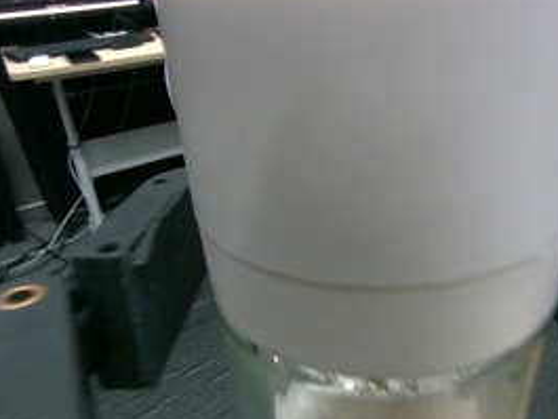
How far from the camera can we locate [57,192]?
2.190m

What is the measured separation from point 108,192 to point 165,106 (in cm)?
50.8

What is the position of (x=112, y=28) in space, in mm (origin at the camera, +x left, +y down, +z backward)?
(700, -771, -1991)

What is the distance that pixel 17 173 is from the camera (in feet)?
7.044

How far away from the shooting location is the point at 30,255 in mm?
2036

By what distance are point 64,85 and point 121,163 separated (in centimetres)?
40.3

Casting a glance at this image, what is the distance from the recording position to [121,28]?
1.977 metres

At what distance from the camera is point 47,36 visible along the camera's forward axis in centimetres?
195.0

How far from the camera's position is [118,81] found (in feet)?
7.121

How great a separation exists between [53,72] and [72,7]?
16.34 inches

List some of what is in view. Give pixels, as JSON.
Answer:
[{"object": "tall white lid", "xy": [386, 152]}]

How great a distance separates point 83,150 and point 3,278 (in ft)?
1.919

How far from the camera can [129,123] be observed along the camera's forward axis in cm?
225.7

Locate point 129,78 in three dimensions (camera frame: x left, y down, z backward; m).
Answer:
(0.686, -0.607, -2.178)

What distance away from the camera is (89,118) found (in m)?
2.172
